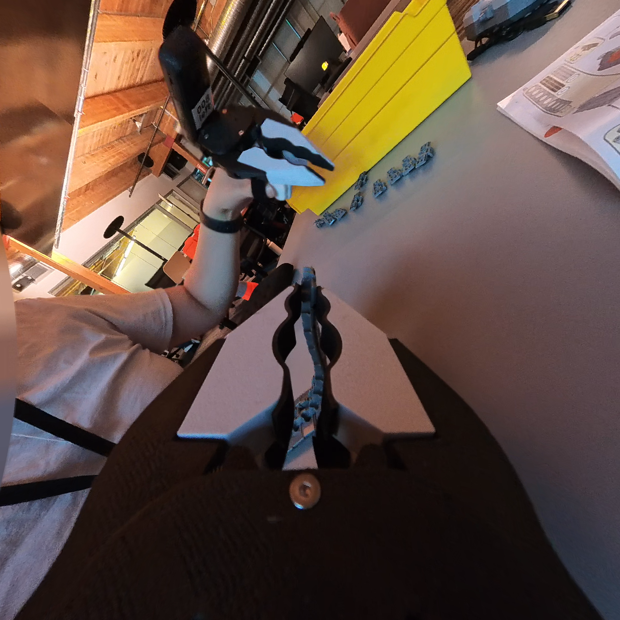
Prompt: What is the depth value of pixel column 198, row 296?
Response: 18in

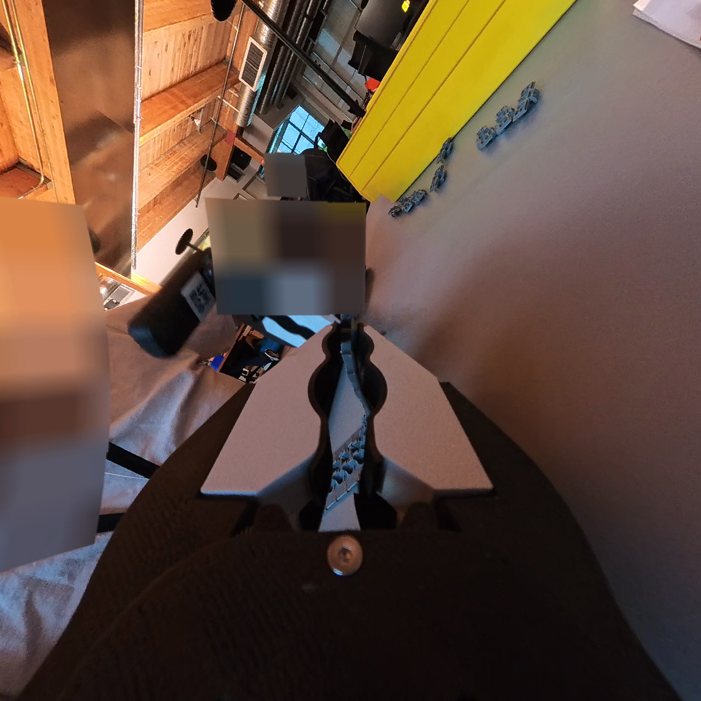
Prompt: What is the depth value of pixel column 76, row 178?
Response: 127in

